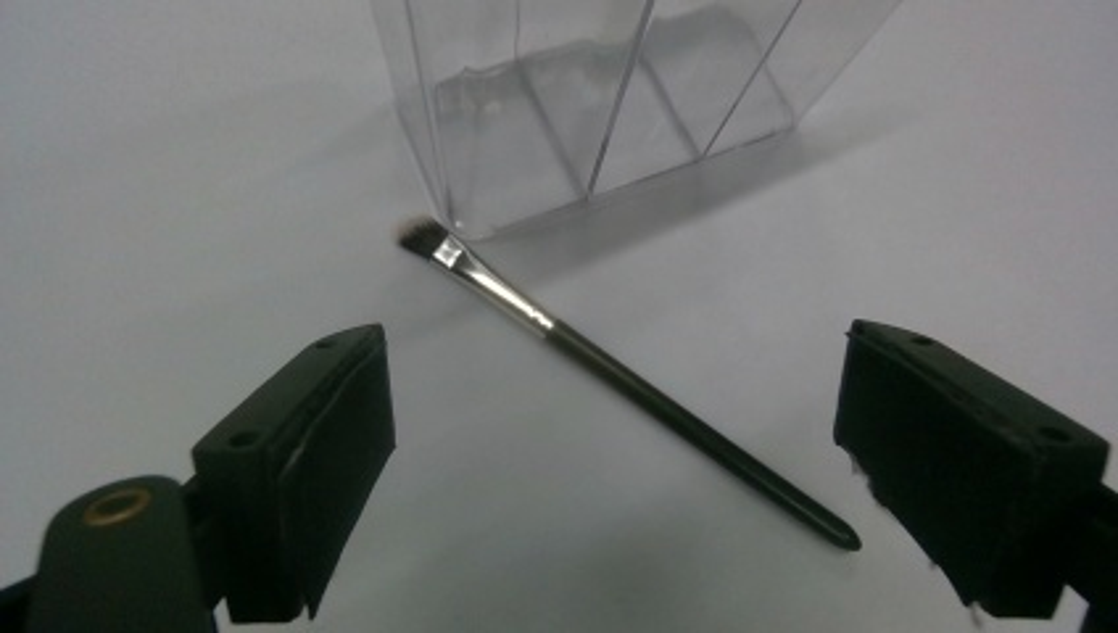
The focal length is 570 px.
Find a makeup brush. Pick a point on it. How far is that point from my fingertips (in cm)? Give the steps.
Where the fingertips would meet: pixel (609, 354), depth ≈ 11.4 cm
Makeup brush: pixel (428, 241), depth ≈ 17.2 cm
Forward = object depth - fingertip depth = 17.2 - 11.4 = 5.8 cm
Right of the fingertips ≈ -4.9 cm
Down from the fingertips ≈ -3.0 cm
Straight-line distance = √(forward² + right² + down²) = √(5.8² + (-4.9)² + (-3.0)²) = 8.2 cm
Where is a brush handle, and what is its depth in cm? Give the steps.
Pixel: (584, 352)
Opposite edges: (553, 330), (858, 547)
Size in the image = √((858 - 553)² + (547 - 330)²) = 374 px
True size ≈ 10.5 cm
Depth = focal length · true size / size in the image = 570 · 10.5 / 374 = 16.0 cm
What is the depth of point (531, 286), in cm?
17.2
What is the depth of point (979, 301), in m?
0.19
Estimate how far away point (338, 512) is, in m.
0.08
